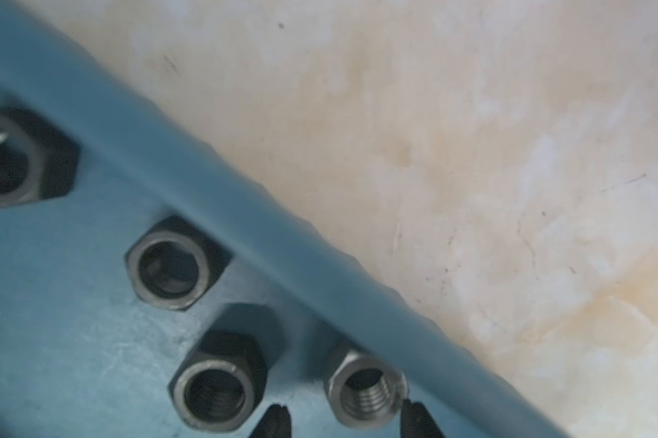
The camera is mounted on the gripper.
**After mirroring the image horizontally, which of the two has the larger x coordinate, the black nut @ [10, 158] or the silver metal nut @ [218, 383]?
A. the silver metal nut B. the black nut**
B

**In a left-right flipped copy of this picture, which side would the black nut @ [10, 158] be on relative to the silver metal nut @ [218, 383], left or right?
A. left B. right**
B

